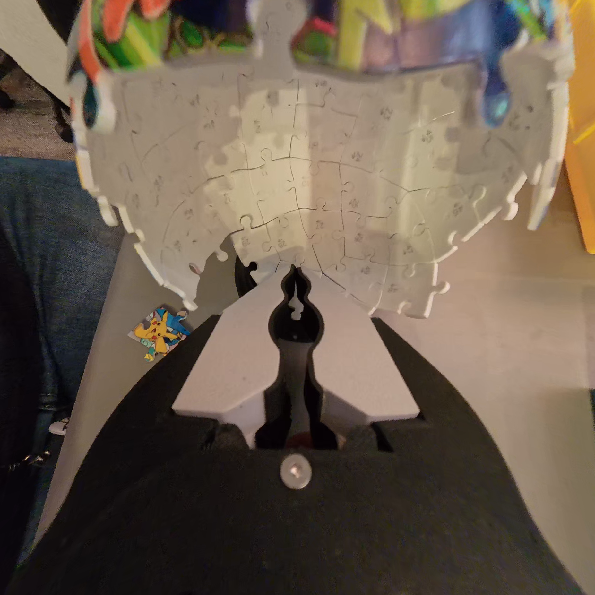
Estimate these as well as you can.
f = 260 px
The surface at 124,336 — depth?
A: 85 mm B: 157 mm C: 46 mm
Answer:
B
Which is the more faraway one, the surface at 314,155 or the surface at 1,408?
A: the surface at 314,155 B: the surface at 1,408
Answer:
B
Checking: how far is the surface at 251,334 from my camera right now?
A: 172 mm B: 87 mm
Answer:
B
Is the surface at 253,429 nearer the camera than the surface at 541,288 is?
A: No B: Yes
Answer:
B
Less than 74 mm from the camera: is that where the surface at 456,267 is?
A: Yes B: No
Answer:
B
Length of the straight line joining the surface at 124,336 and the surface at 541,288?
A: 67 mm B: 480 mm C: 249 mm D: 130 mm
Answer:
C
How much distance lies between the surface at 253,429 and the surface at 314,155, point to point?
A: 69 mm B: 111 mm
Answer:
B
